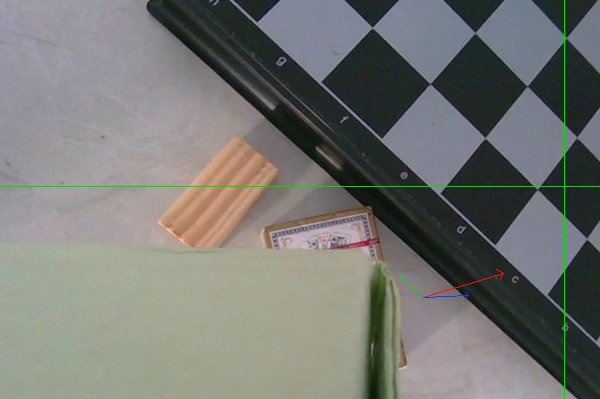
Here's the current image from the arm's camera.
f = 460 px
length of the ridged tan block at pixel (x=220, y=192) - 6 centimeters
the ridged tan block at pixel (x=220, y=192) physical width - 3 centimeters
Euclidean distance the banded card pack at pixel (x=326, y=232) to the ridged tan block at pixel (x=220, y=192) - 6 centimeters
